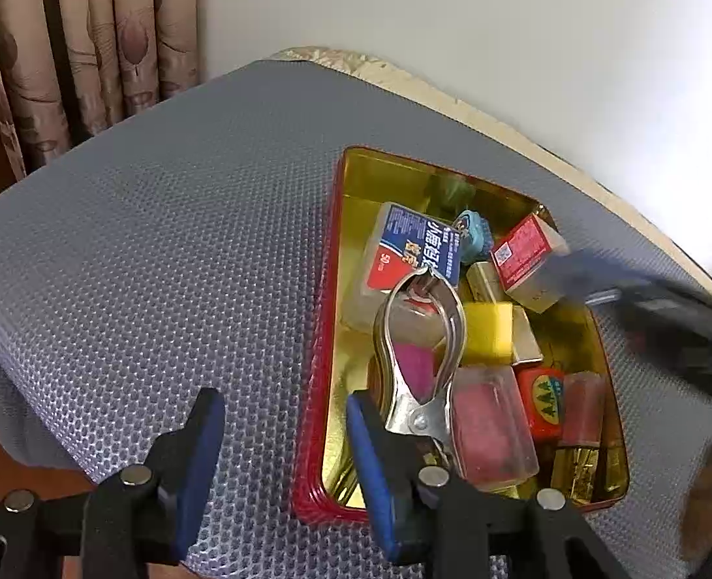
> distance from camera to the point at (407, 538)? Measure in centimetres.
Approx. 6.8 cm
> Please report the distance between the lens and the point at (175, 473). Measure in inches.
Approx. 2.8 in
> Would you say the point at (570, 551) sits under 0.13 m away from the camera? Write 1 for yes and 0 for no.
1
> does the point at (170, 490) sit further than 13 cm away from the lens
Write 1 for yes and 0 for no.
0
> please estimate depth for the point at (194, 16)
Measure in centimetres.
Approx. 57.1 cm
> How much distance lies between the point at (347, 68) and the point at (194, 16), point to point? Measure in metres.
Approx. 0.338 m
